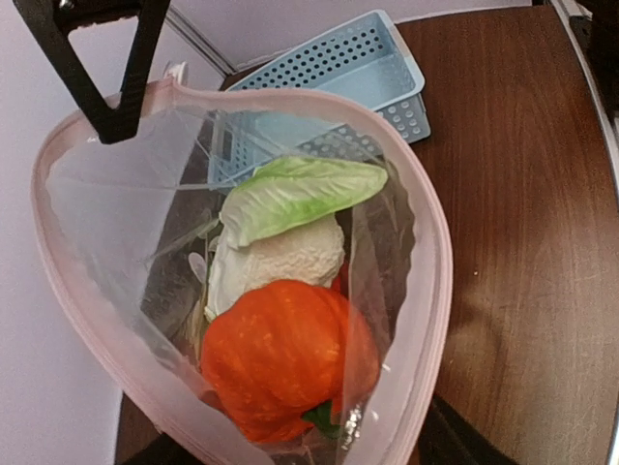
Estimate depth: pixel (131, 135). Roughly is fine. About 12 centimetres from the camera.
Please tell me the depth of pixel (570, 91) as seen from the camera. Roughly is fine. Its depth is about 28 centimetres.
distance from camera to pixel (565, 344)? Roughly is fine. 22 centimetres or so.
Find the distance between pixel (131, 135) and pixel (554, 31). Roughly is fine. Best guess: 53 centimetres.
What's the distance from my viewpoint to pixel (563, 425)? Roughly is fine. Pixel (563, 425) sits about 19 centimetres away.
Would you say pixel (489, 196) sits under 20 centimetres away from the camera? no
